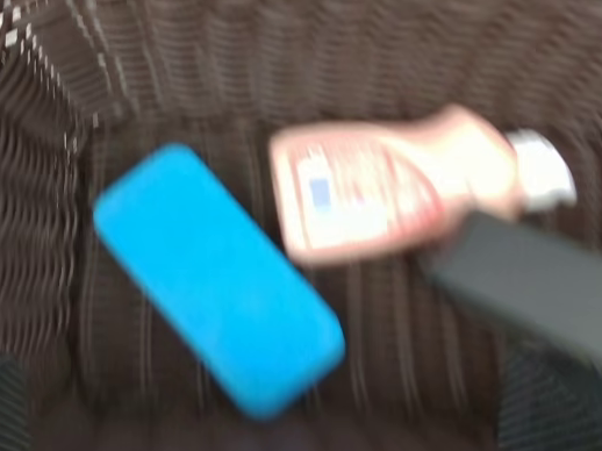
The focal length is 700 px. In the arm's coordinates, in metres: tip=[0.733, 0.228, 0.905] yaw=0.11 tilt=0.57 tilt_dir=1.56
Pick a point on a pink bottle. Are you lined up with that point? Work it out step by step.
Pink bottle: pixel (389, 187)
Spot straight below the gripper: (224, 340)
Gap right in the image ≈ 0.064 m
Gap up in the image ≈ 0.057 m
Image right, in the arm's axes = (cos(yaw), sin(yaw)) = (cos(0.11), sin(0.11)) = (0.994, 0.110)
Image up, in the arm's axes = (-sin(yaw), cos(yaw)) = (-0.110, 0.994)
Move = gap right · image right + gap up · image up = 0.064 · (0.994, 0.110) + 0.057 · (-0.110, 0.994) = (0.057, 0.064) m
Target = tip + move = (0.733, 0.228) + (0.057, 0.064) = (0.790, 0.292) m
Length of the move = √(0.057² + 0.064²) = 0.086 m
Lined up (within 0.02 m)? 0.086 ≥ 0.02, so no
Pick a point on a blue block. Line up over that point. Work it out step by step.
Blue block: pixel (216, 280)
Spot straight below the gripper: (224, 340)
Gap right in the image ≈ -0.003 m
Gap up in the image ≈ 0.022 m
Image right, in the arm's axes = (cos(yaw), sin(yaw)) = (cos(0.11), sin(0.11)) = (0.994, 0.110)
Image up, in the arm's axes = (-sin(yaw), cos(yaw)) = (-0.110, 0.994)
Move = gap right · image right + gap up · image up = -0.003 · (0.994, 0.110) + 0.022 · (-0.110, 0.994) = (-0.005, 0.022) m
Target = tip + move = (0.733, 0.228) + (-0.005, 0.022) = (0.728, 0.250) m
Length of the move = √((-0.005)² + 0.022²) = 0.023 m
Already lined up (within 0.02 m)? 0.023 ≥ 0.02, so no
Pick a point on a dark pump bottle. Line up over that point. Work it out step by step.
Dark pump bottle: pixel (529, 276)
Spot straight below the gripper: (224, 340)
Gap right in the image ≈ 0.096 m
Gap up in the image ≈ 0.021 m
Image right, in the arm's axes = (cos(yaw), sin(yaw)) = (cos(0.11), sin(0.11)) = (0.994, 0.110)
Image up, in the arm's axes = (-sin(yaw), cos(yaw)) = (-0.110, 0.994)
Move = gap right · image right + gap up · image up = 0.096 · (0.994, 0.110) + 0.021 · (-0.110, 0.994) = (0.093, 0.031) m
Target = tip + move = (0.733, 0.228) + (0.093, 0.031) = (0.826, 0.259) m
Length of the move = √(0.093² + 0.031²) = 0.098 m
Already lined up (within 0.02 m)? 0.098 ≥ 0.02, so no
